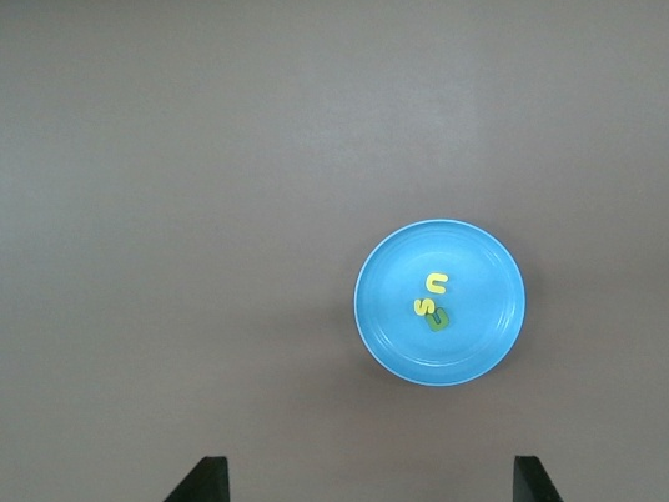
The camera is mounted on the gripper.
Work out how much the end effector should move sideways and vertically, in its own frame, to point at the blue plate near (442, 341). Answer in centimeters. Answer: Move 5.7cm to the right and 4.4cm down.
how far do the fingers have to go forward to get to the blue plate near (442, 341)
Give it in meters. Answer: Around 0.417m forward.
